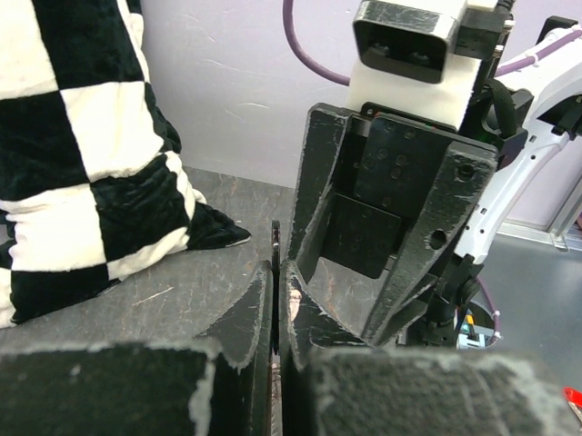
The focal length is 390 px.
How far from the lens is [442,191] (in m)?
0.181

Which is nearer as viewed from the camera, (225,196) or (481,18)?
(481,18)

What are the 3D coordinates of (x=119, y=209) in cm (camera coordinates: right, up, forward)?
(-25.7, 1.3, 58.1)

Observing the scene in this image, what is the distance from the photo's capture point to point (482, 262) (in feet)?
1.776

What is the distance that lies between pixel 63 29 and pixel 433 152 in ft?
1.853

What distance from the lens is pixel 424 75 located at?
186 mm

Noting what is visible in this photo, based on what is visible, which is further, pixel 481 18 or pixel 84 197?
pixel 84 197

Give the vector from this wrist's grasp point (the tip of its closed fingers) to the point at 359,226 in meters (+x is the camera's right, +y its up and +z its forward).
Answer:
(0.045, 0.014, 0.078)

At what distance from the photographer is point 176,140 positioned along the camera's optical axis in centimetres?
78.2

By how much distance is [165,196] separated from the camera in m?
0.642

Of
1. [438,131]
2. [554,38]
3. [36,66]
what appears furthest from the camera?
[36,66]

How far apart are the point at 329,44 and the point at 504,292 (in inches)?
21.48

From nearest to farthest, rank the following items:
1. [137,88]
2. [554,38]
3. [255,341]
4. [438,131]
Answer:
[255,341] → [438,131] → [554,38] → [137,88]

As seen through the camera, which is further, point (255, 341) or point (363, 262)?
point (363, 262)

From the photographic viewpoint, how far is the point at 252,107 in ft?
2.769

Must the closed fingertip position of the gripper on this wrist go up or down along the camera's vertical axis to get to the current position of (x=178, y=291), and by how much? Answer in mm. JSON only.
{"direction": "down", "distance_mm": 103}

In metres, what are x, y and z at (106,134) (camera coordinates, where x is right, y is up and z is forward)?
(-0.279, 0.126, 0.587)

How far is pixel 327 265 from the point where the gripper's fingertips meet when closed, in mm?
574

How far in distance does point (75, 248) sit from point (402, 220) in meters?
0.506

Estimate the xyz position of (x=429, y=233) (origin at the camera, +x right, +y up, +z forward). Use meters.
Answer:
(0.065, -0.007, 0.185)

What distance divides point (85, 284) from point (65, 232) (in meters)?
0.089

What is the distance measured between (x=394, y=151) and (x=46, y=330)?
0.598 meters

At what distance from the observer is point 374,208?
0.712 ft

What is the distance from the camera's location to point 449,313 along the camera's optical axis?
592 millimetres

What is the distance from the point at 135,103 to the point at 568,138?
0.611 meters

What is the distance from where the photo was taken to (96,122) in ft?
1.894

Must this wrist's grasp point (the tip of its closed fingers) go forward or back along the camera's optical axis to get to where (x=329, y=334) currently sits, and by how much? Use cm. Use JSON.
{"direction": "back", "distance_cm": 6.7}
